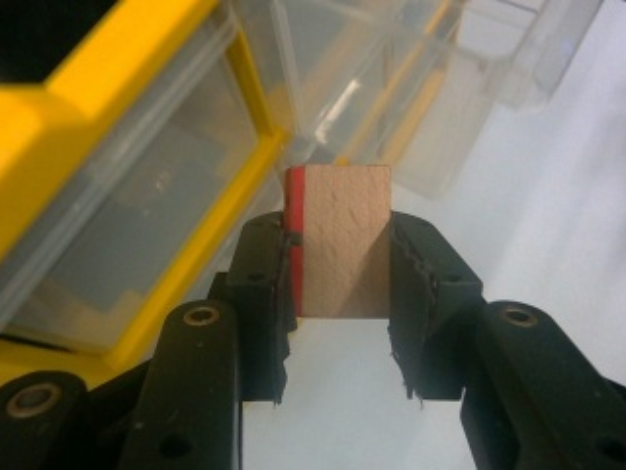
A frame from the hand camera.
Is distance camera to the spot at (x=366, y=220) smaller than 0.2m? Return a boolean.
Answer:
True
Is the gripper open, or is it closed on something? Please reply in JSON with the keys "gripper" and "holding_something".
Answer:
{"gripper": "closed", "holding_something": true}
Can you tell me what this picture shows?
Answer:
A black two-fingered gripper holds a wooden block with a red side above a white surface, next to a yellow-framed unit with clear plastic parts.
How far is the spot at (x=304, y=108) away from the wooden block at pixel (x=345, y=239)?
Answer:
0.104m
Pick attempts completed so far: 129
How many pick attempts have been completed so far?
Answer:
129 pick attempts
